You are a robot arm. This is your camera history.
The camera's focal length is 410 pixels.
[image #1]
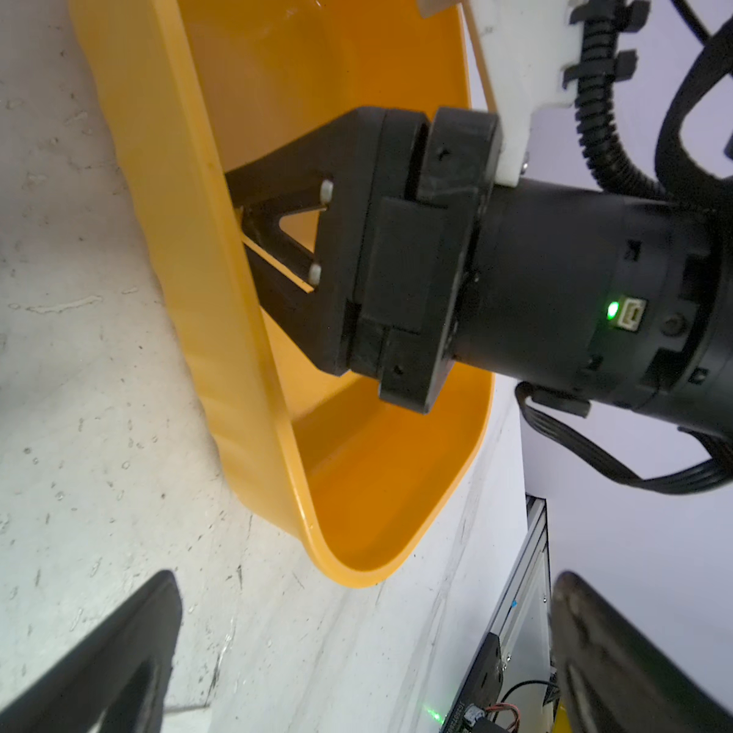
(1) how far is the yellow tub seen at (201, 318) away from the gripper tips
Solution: Something like 9.2 cm.
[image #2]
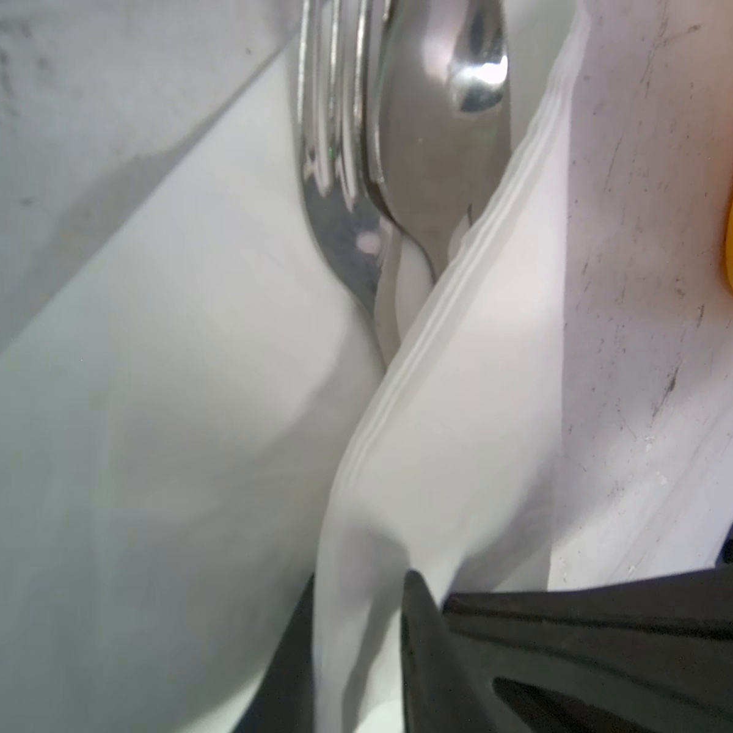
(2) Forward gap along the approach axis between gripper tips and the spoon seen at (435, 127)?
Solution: Something like 3.7 cm.
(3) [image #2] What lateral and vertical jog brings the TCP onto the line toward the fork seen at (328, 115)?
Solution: Needs 0.7 cm to the left and 9.2 cm up to point at the fork seen at (328, 115).
